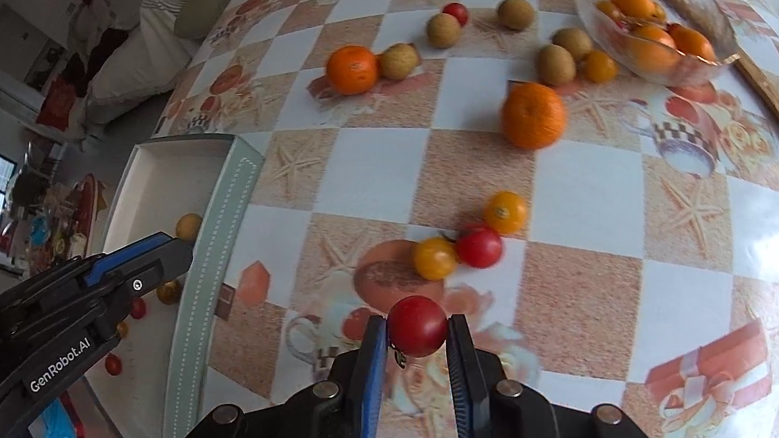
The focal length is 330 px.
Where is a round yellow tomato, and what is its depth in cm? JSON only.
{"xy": [505, 213], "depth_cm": 15.2}
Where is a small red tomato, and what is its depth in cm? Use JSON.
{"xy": [478, 245], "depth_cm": 15.3}
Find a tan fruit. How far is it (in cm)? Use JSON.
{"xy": [517, 13], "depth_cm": 18.4}
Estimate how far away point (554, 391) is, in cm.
14.2
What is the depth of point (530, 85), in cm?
15.4
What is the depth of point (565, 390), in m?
0.140
